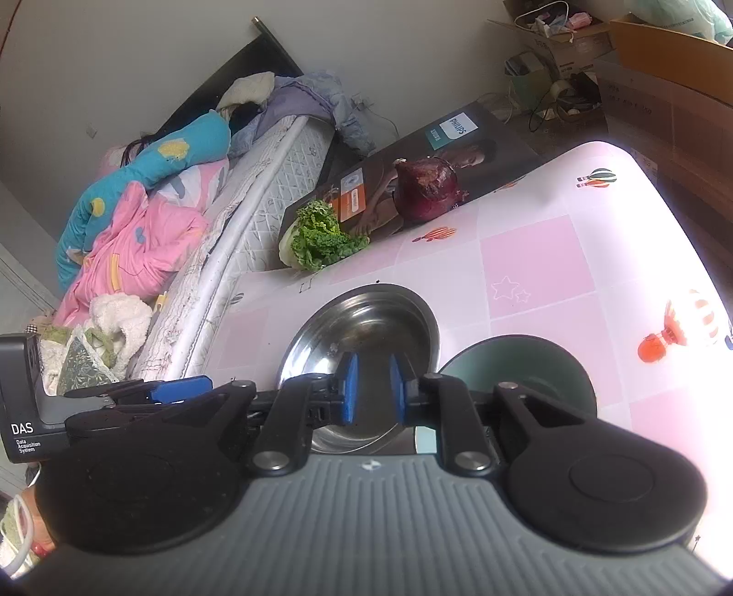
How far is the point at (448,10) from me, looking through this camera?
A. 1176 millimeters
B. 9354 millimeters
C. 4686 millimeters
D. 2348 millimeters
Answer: A
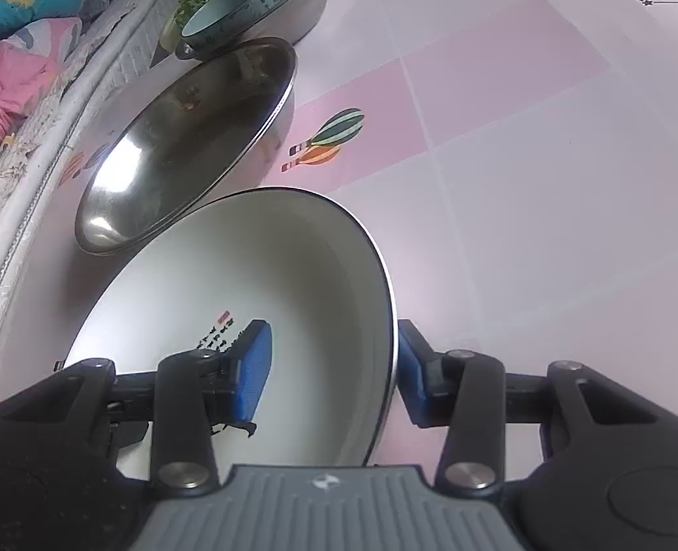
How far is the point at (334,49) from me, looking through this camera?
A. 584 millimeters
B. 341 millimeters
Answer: B
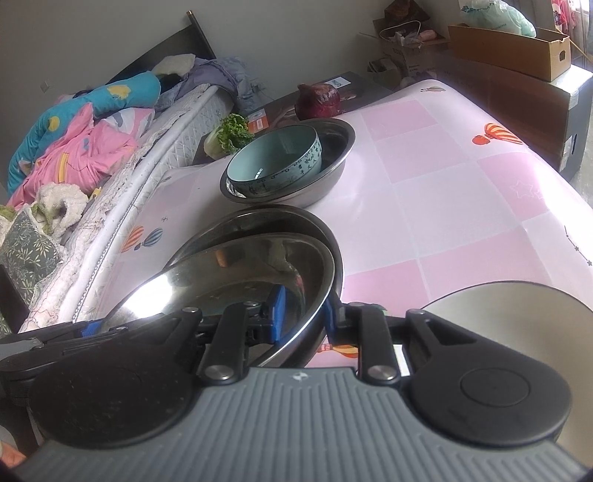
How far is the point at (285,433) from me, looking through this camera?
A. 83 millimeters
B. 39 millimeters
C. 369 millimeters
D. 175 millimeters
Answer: B
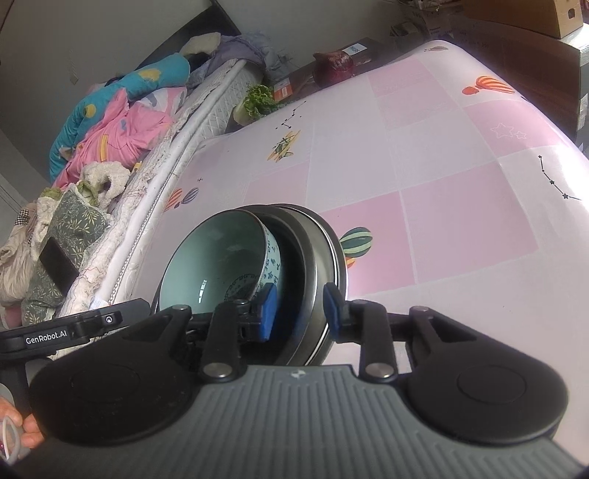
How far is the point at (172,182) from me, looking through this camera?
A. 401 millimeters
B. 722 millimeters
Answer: B
